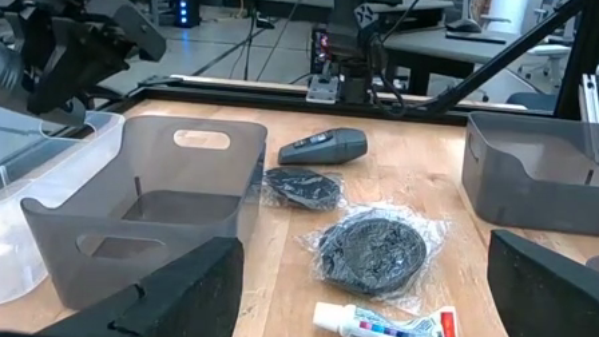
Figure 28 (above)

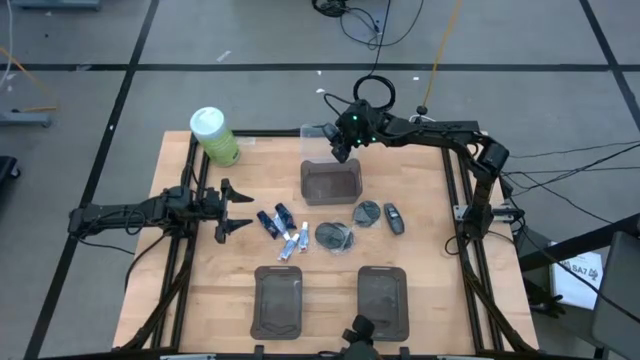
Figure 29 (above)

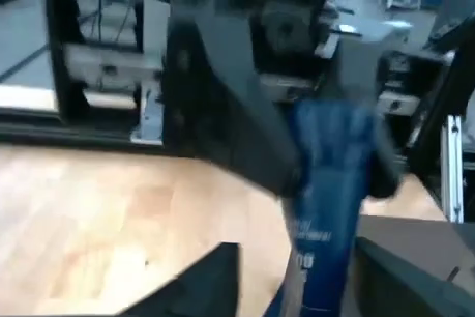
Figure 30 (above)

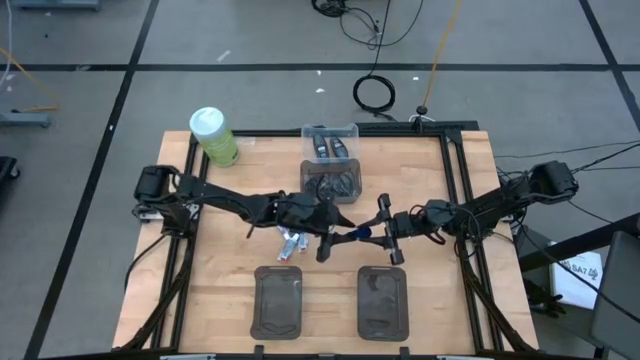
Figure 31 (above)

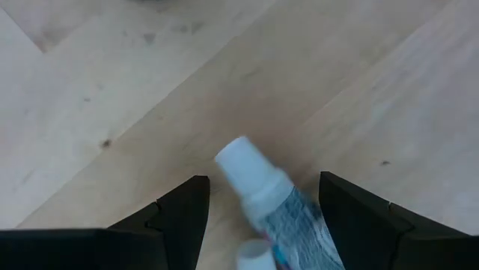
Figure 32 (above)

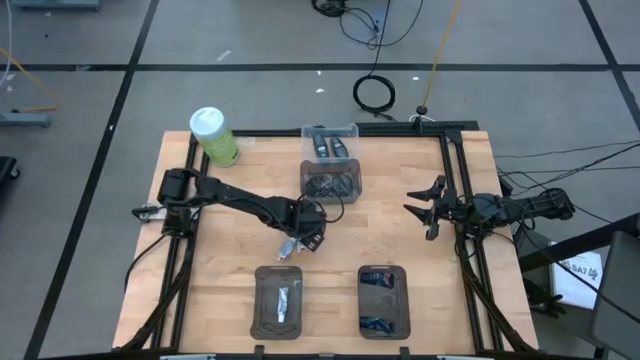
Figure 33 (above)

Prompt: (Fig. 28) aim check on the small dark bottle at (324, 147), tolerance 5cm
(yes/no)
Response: No.

